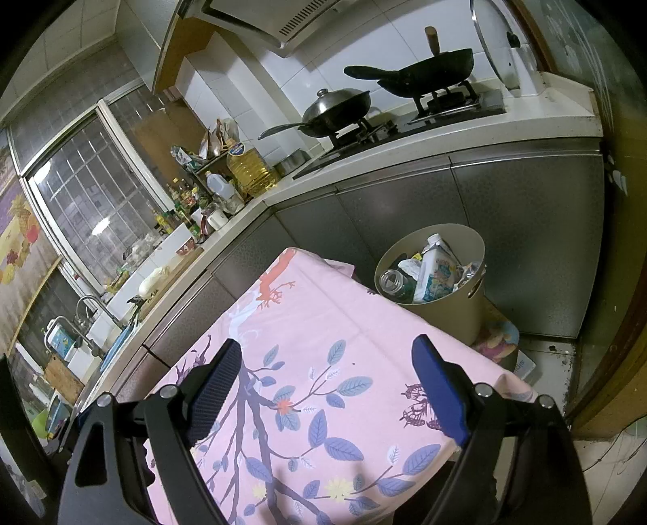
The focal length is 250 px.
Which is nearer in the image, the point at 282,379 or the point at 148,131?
the point at 282,379

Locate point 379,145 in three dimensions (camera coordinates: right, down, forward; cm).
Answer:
(14.0, -34.9, 58.1)

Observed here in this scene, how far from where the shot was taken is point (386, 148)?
532 millimetres

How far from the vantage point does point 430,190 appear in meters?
0.538

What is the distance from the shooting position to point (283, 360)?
0.392m

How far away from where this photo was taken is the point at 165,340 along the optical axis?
750 mm

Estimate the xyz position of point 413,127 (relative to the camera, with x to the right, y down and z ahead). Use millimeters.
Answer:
(229, -396, 543)

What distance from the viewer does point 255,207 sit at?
960 mm

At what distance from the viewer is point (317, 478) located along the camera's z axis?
0.220 m

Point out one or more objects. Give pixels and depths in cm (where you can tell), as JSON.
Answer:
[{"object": "milk carton", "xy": [439, 271], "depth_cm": 38.1}, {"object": "bin", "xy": [461, 319], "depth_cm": 38.0}, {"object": "oil jug", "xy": [247, 170], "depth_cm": 111.0}, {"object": "clear bottle", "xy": [392, 281]}]

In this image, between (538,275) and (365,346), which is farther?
(538,275)

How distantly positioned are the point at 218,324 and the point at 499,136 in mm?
790

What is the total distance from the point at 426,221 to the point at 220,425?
65.9 cm

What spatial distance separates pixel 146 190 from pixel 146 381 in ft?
3.674

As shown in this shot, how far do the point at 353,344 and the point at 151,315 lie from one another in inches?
29.71

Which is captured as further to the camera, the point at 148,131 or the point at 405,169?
the point at 148,131

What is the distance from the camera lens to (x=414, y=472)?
181 millimetres

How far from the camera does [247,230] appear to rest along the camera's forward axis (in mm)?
963
